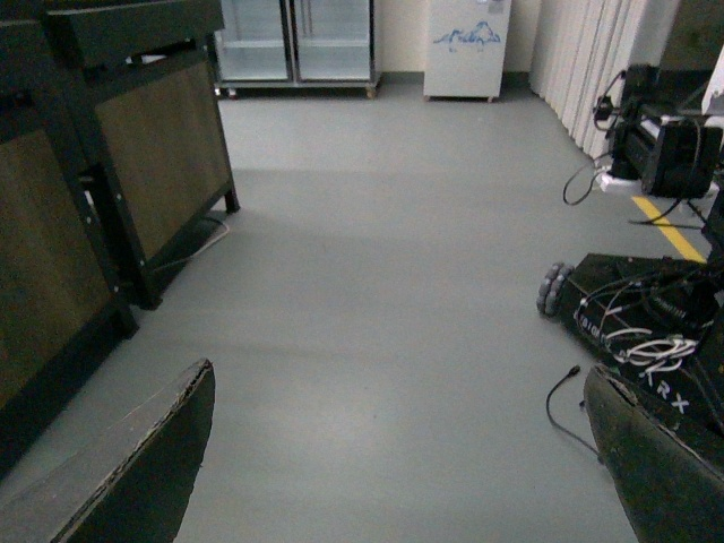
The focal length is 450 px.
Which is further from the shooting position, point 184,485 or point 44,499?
point 184,485

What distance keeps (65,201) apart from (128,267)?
0.260m

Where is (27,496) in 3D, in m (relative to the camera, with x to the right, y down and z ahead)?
(-0.046, 0.030, 0.062)

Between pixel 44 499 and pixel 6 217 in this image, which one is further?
pixel 6 217

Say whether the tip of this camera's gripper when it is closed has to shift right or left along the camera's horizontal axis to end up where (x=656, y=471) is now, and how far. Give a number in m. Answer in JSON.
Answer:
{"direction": "right", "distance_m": 0.043}

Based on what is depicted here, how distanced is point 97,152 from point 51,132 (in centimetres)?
12.8

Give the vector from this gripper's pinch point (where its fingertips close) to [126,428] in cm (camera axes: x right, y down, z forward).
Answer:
(-4.7, 0.3, -2.6)

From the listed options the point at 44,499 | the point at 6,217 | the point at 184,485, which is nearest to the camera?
the point at 44,499

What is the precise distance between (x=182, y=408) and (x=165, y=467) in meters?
0.010

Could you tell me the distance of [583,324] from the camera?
3.387 feet

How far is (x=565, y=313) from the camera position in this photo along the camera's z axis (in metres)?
1.116

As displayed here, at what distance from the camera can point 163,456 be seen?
7.7 cm

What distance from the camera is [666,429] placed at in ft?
0.248

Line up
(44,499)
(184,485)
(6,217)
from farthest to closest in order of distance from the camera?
(6,217) → (184,485) → (44,499)

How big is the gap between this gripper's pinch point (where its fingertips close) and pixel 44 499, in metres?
0.065

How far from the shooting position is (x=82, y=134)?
1023 millimetres

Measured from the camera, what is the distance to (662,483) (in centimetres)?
7.6

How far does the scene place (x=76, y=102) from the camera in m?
1.002

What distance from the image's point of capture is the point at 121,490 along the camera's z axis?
67 millimetres

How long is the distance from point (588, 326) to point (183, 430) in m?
1.082

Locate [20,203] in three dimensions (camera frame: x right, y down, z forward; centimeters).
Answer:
(-68.1, -14.8, 89.0)

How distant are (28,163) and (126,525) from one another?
108.4 cm

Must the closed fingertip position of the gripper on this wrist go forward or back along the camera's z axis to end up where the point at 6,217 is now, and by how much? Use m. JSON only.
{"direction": "forward", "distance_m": 0.760}

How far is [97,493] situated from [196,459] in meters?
0.027

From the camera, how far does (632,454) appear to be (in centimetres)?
8.3

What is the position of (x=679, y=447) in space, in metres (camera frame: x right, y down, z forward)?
(0.051, 0.028, 0.072)
